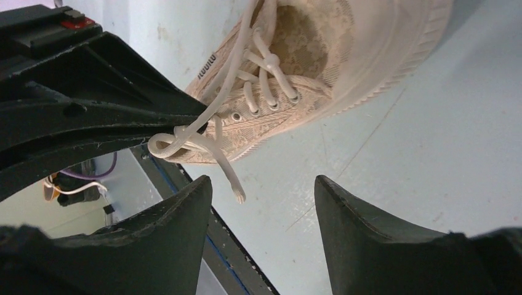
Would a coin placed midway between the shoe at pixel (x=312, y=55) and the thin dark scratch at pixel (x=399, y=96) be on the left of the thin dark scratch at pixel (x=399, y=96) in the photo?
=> yes
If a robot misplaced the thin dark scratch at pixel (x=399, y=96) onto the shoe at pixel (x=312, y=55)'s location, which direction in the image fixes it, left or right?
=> right
